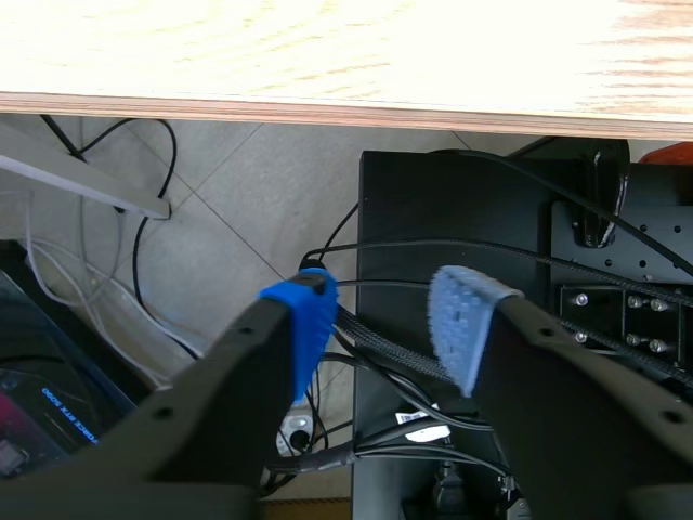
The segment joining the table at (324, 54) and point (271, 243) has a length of 73.5cm.
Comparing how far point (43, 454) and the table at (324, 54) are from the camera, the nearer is the table at (324, 54).
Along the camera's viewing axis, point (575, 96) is 12.2cm out.
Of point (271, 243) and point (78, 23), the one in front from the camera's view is point (78, 23).
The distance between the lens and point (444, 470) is 33.2cm.
